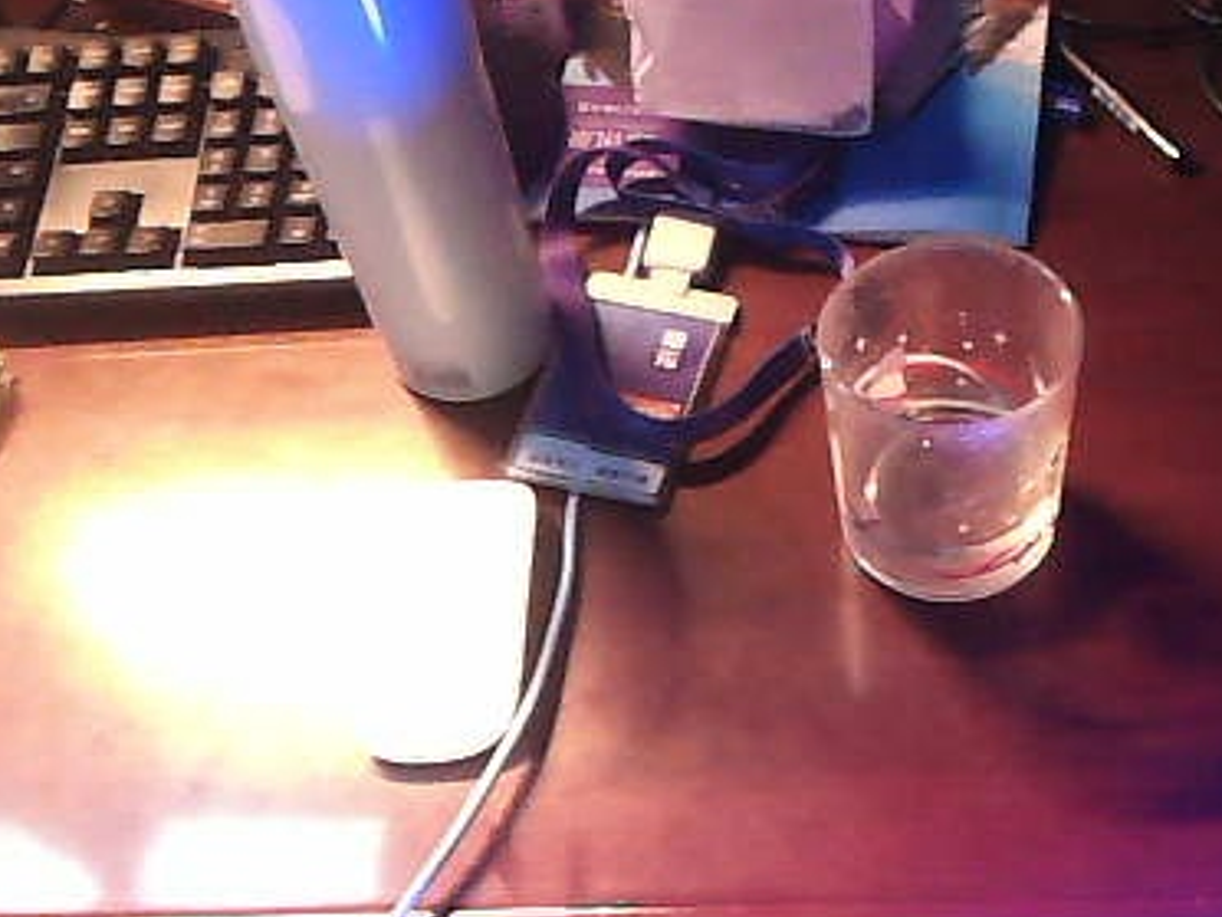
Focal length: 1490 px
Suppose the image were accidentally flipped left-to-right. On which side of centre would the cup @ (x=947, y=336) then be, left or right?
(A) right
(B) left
B

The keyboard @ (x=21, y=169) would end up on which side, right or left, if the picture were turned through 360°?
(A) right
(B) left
B

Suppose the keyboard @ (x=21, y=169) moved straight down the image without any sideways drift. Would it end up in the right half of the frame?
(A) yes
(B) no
B

